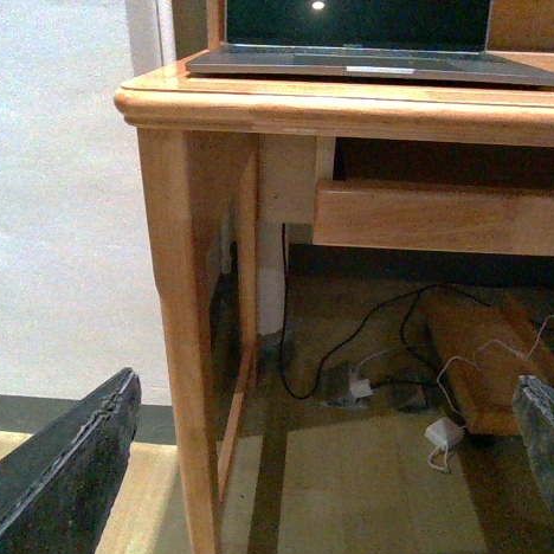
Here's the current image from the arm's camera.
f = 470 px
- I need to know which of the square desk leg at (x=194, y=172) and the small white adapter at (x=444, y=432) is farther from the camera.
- the small white adapter
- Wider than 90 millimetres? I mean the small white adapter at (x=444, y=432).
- no
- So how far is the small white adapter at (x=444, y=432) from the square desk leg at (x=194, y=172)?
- 840 millimetres
